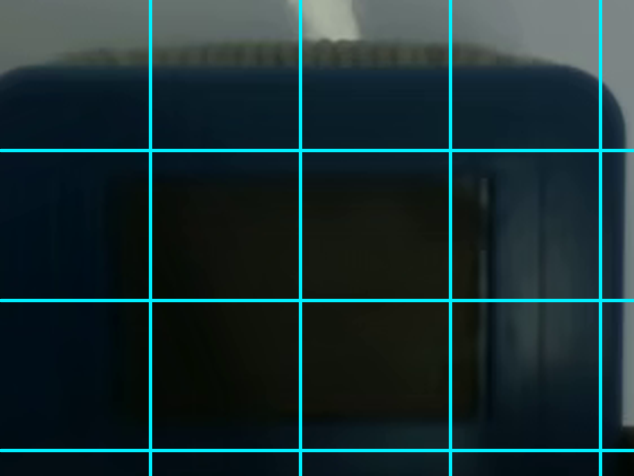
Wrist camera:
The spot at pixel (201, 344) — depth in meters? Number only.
0.110
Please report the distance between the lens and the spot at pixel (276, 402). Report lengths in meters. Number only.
0.111
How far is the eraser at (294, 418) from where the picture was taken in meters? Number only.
0.111
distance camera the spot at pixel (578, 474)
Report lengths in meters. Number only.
0.113
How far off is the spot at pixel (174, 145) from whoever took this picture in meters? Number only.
0.109
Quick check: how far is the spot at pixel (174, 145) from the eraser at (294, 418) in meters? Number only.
0.024
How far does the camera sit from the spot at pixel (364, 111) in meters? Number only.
0.110
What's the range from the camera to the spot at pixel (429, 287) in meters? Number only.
0.111
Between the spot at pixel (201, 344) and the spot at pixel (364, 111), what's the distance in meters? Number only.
0.023
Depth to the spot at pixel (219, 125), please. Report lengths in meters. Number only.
0.109
